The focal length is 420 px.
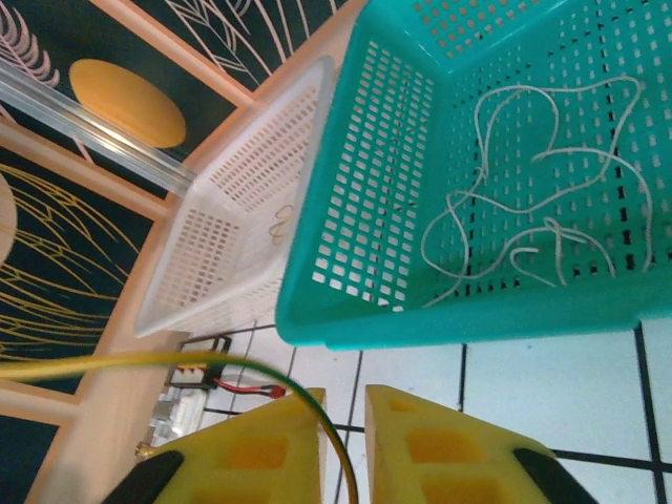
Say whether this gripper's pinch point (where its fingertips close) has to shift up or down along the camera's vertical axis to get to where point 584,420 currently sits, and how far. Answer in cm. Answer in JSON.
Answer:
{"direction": "down", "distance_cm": 4.8}

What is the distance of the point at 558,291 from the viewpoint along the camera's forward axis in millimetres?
137

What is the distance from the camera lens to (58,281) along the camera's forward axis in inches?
24.78

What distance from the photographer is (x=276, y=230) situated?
57.6 cm

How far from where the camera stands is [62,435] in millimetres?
592

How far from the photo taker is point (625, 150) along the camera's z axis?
0.813 ft

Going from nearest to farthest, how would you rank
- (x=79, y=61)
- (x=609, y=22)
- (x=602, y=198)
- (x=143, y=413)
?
(x=602, y=198) → (x=609, y=22) → (x=79, y=61) → (x=143, y=413)

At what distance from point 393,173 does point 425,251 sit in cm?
7.2

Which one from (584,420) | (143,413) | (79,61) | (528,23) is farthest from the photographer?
(143,413)

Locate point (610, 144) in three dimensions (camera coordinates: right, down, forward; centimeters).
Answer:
(17.2, -7.0, 25.6)

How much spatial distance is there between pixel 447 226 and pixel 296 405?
0.27m

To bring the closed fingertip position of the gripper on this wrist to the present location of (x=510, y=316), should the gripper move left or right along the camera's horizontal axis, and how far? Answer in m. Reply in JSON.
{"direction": "right", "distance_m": 0.060}

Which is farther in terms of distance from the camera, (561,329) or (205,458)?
(561,329)

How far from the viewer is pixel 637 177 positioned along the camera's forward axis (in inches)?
9.26

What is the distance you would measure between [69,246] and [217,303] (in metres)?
0.42

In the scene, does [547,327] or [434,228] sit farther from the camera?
[434,228]

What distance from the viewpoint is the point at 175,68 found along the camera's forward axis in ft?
1.84

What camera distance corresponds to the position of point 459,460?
0.07m

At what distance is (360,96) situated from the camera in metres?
0.36

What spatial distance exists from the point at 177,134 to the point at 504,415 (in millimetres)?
649

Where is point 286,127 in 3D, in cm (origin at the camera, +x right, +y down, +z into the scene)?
(-6.1, -15.9, 51.1)

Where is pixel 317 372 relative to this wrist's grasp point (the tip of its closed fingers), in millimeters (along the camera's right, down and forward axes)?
(-19, 73, 290)

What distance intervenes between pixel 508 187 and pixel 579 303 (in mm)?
192

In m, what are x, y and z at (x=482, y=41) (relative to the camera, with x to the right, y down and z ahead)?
(0.138, -0.202, 0.386)

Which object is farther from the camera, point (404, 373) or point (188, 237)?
point (188, 237)

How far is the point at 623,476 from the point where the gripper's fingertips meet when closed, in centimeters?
17.2

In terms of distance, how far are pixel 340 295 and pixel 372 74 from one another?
0.21 metres
